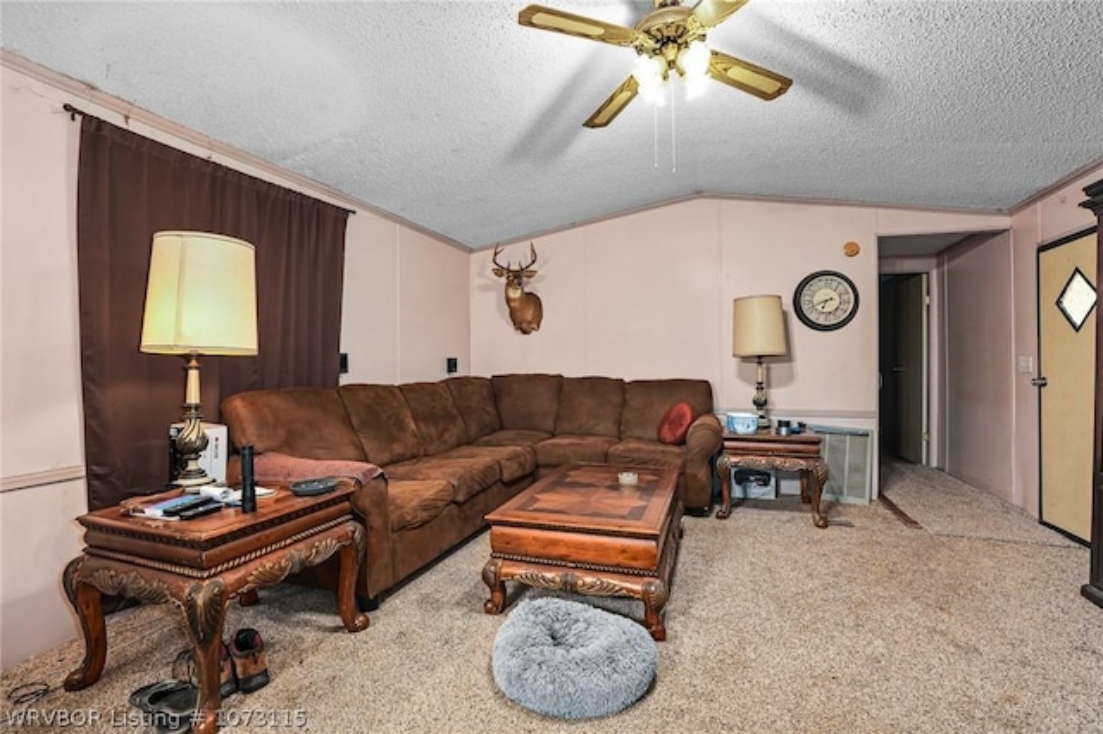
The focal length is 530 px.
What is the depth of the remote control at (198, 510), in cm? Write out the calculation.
Edge pixels: (178, 518), (223, 504)
Real span across the view ≈ 15.1 cm
Span in the image = √((223 − 178)² + (518 − 504)²) = 47 px
Depth = focal length × real span / span in the image = 530 × 15.1 / 47 = 170.3 cm
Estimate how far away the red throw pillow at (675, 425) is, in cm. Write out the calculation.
Edge pixels: (685, 401), (666, 444)
Real span across the view ≈ 34.5 cm
Span in the image = √((685 − 666)² + (444 − 401)²) = 47 px
Depth = focal length × real span / span in the image = 530 × 34.5 / 47 = 389.0 cm
